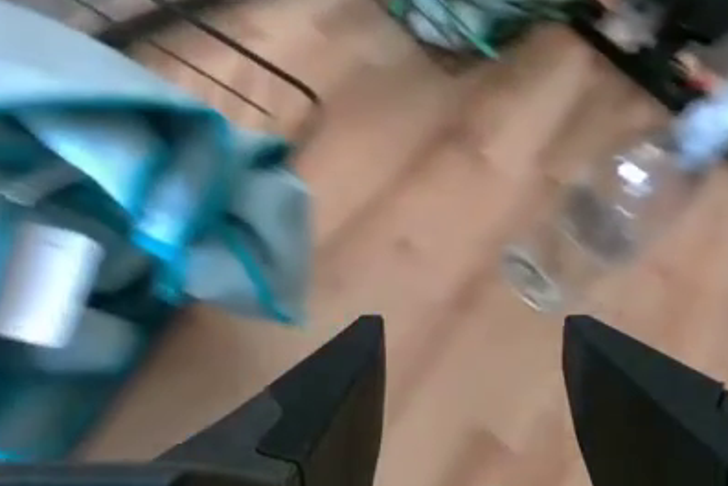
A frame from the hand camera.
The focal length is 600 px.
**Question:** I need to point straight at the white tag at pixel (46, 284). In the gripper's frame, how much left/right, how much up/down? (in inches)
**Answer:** left 6.8in; down 2.0in

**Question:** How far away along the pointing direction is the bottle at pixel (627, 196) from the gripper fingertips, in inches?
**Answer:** 12.2in

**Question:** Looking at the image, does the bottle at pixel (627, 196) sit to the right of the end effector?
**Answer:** yep

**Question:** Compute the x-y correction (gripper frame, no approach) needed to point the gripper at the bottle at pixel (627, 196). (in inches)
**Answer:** right 5.3in; down 2.4in

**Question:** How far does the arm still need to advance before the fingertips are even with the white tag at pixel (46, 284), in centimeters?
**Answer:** 13.6cm

